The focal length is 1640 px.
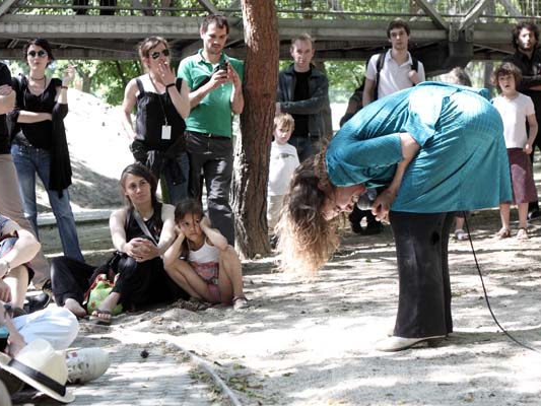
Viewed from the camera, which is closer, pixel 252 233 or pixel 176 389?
pixel 176 389

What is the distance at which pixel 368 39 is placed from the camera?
19822mm

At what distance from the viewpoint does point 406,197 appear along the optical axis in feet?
27.0

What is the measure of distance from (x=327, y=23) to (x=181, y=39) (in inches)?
71.3

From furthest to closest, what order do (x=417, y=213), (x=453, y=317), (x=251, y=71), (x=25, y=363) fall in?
(x=251, y=71) → (x=453, y=317) → (x=417, y=213) → (x=25, y=363)

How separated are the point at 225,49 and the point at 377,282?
325 inches

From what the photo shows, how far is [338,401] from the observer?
7173 millimetres

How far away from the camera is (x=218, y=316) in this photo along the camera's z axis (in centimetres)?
1077

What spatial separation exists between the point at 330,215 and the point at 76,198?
24505mm

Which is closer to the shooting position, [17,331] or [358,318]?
[17,331]

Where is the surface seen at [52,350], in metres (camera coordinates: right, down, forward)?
(-0.89, 0.60, 6.71)

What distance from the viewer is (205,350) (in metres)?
9.21

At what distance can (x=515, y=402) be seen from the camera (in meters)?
6.85

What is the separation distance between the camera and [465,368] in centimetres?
780

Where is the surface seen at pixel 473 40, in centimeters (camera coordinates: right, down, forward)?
(253, -203, 2047)

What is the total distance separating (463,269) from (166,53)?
283 cm

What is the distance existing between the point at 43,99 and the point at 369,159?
588 cm

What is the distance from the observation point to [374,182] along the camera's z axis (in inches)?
330

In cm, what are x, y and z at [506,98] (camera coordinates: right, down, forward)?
(225, -99, 1568)

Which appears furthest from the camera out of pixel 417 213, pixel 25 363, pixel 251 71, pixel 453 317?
pixel 251 71

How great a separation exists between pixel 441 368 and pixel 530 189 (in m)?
8.03

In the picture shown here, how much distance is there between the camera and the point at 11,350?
739 centimetres

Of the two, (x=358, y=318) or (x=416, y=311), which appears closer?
(x=416, y=311)
